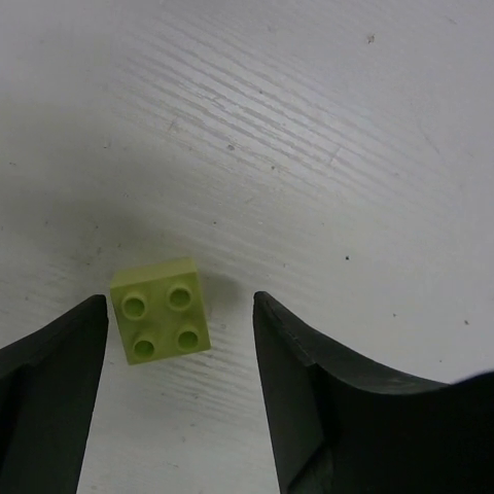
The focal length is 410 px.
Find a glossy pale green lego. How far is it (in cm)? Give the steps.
Location: (156, 298)
Endpoints: (117, 319), (202, 302)
Apparent size = sqrt((202 - 117)^2 + (319 - 302)^2) = 87 px
Physical size ≈ 3.0 cm
Depth = focal length * physical size / apparent size = 410 * 3.0 / 87 = 14.1 cm
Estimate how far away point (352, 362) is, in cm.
8.3
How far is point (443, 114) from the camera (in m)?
0.156
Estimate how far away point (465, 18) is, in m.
0.148
